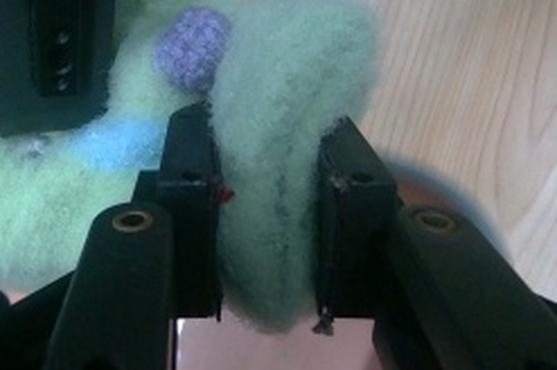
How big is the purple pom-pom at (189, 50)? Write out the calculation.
True span: about 1.7 cm
Edges: (178, 86), (204, 7)
Apparent span = sqrt((204 - 178)^2 + (86 - 7)^2) = 83 px
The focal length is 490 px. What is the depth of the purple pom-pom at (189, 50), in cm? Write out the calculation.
Depth = focal length * true span / apparent span = 490 * 1.7 / 83 = 10.0 cm
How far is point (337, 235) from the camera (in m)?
0.076
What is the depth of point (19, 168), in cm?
9.6
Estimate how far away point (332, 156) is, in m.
0.081
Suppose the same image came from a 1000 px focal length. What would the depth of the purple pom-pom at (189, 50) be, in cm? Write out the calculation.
Depth = focal length * true span / apparent span = 1000 * 1.7 / 83 = 20.5 cm
